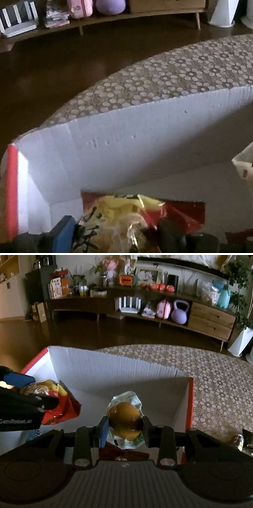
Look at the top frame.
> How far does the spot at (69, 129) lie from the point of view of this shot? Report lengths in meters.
0.223 m
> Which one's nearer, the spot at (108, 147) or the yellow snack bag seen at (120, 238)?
the yellow snack bag seen at (120, 238)
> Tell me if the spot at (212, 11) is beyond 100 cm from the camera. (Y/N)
Y
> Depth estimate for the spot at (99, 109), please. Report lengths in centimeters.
39.6 cm
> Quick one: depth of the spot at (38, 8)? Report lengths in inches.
59.8 in
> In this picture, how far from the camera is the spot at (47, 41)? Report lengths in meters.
1.683 m
